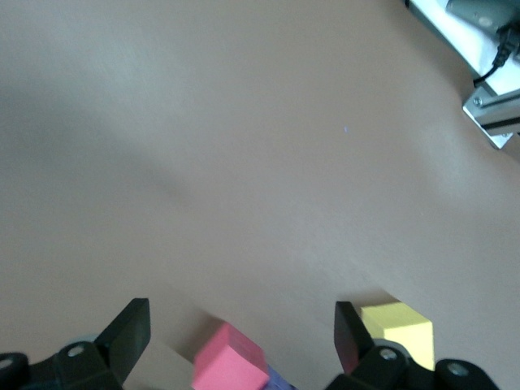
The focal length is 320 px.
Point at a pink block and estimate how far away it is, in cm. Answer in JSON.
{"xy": [230, 363], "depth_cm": 33.3}
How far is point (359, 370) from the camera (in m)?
0.096
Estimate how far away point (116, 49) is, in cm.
36.0
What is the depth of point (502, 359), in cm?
44.8
